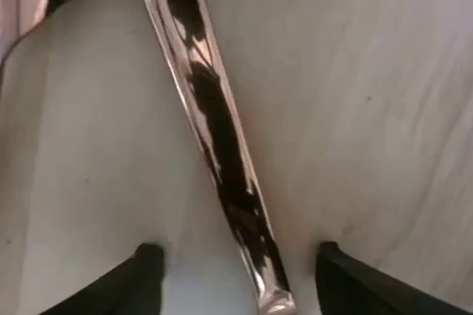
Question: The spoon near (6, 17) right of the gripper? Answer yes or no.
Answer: No.

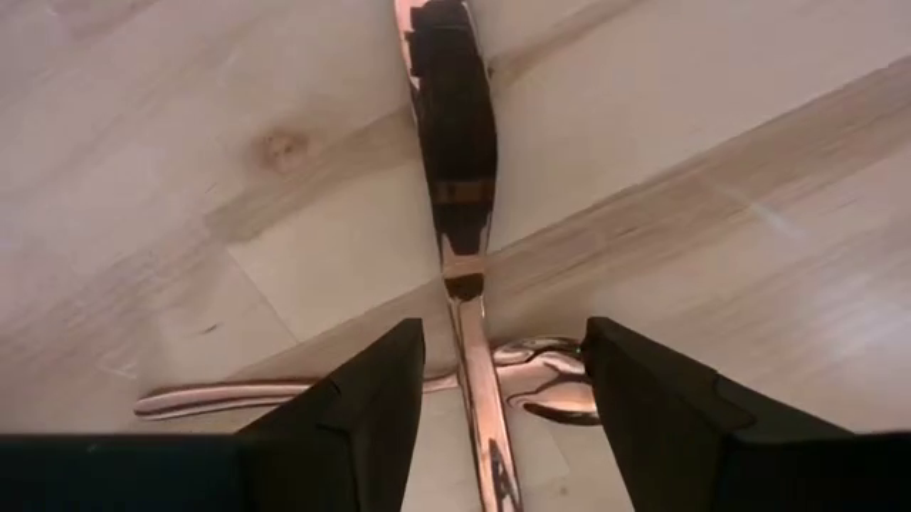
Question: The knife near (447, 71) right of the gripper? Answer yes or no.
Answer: No.

